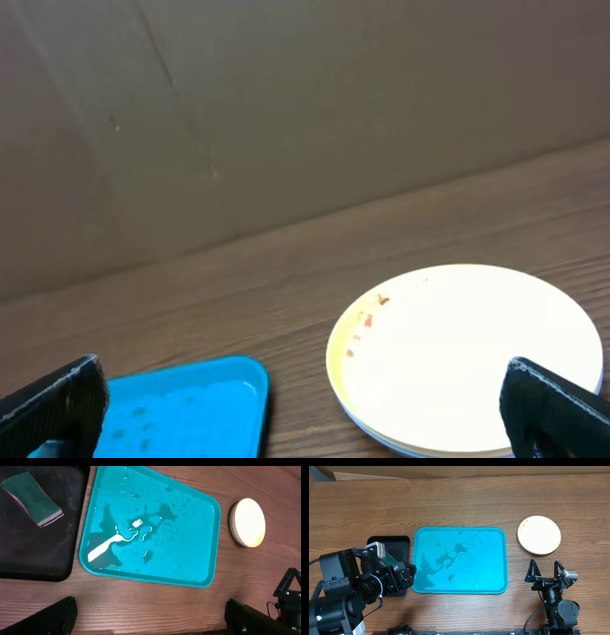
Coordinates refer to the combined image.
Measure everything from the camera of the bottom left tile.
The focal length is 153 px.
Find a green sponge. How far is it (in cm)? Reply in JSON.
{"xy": [32, 499], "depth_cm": 29.1}
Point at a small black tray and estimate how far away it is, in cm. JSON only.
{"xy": [33, 555], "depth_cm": 31.1}
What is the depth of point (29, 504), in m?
0.289
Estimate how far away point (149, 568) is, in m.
0.421
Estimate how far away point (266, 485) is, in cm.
67.2
